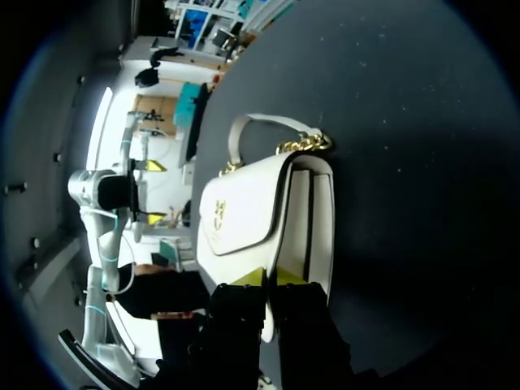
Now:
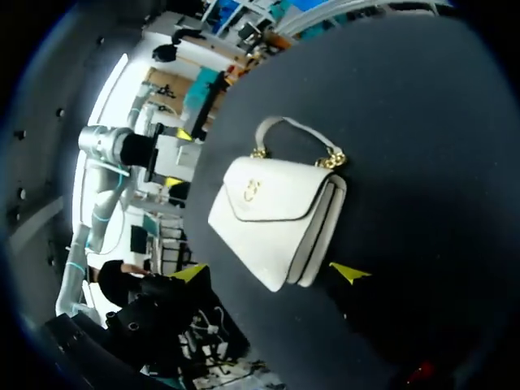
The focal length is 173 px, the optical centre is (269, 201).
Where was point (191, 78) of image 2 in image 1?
[177, 97]
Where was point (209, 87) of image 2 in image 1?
[194, 102]
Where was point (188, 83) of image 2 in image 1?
[174, 102]
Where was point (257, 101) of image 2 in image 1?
[231, 103]
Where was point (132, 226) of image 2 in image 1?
[152, 254]
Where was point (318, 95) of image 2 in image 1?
[286, 75]
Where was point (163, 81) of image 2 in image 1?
[151, 106]
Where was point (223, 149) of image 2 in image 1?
[209, 165]
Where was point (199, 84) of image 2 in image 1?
[183, 101]
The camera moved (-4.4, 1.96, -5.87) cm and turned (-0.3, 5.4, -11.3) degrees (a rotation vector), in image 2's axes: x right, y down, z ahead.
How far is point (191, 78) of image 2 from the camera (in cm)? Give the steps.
Match in image 1: (177, 97)
Lens distortion: too large to triangulate
Depth by eye: about 238.6 cm
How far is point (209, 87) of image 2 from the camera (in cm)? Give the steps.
Match in image 1: (194, 102)
Lens distortion: too large to triangulate
Depth by eye: about 111.6 cm
